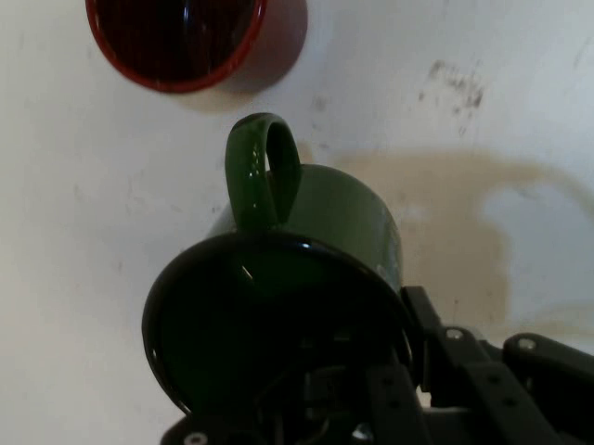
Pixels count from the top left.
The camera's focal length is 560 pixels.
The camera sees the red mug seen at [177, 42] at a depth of 35.0 cm.
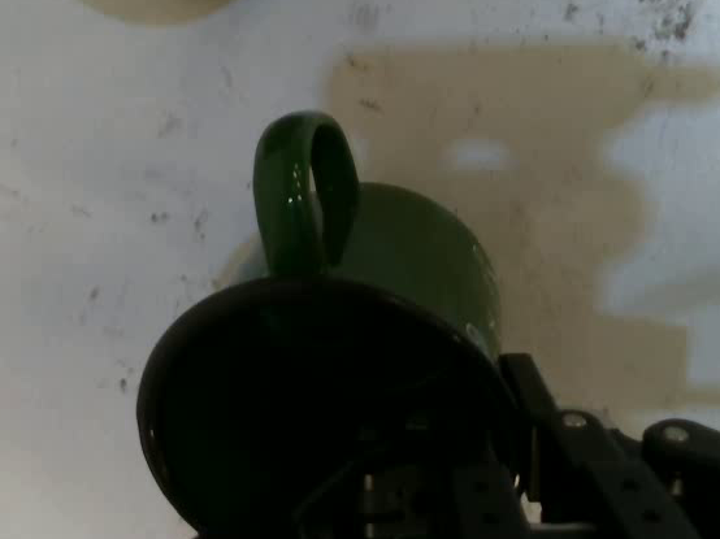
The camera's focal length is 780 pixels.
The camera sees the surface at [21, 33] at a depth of 26.9 cm.
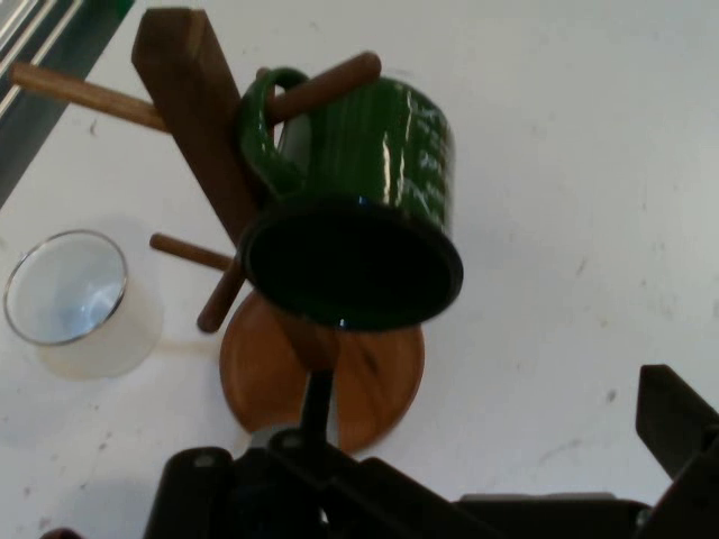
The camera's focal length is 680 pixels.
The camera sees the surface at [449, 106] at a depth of 59.8 cm.
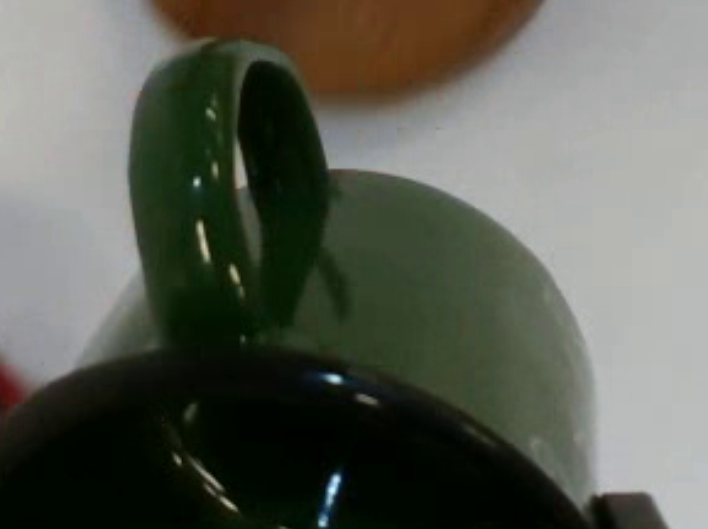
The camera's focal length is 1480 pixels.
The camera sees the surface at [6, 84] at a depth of 49.1 cm.
